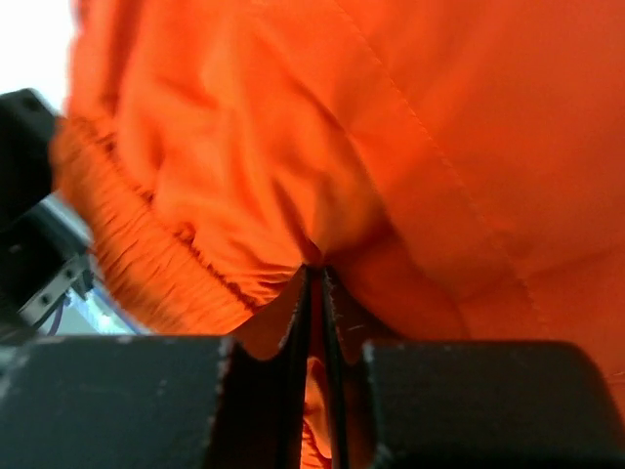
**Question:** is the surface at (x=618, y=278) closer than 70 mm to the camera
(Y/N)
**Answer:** N

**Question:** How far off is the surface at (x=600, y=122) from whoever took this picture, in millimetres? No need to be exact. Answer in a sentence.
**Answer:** The surface at (x=600, y=122) is at a depth of 94 mm.

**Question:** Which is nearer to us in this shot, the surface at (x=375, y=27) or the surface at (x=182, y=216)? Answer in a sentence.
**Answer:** In this photo, of the surface at (x=375, y=27) and the surface at (x=182, y=216), the one closer to the camera is the surface at (x=375, y=27).

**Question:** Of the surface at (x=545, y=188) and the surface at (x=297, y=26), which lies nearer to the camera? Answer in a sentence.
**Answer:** Of the surface at (x=545, y=188) and the surface at (x=297, y=26), the shallower in depth is the surface at (x=545, y=188).

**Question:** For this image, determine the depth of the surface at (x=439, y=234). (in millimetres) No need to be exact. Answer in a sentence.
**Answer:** The depth of the surface at (x=439, y=234) is 116 mm.

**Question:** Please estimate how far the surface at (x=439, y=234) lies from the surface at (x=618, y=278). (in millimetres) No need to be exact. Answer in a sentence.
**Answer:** The Euclidean distance from the surface at (x=439, y=234) to the surface at (x=618, y=278) measures 48 mm.

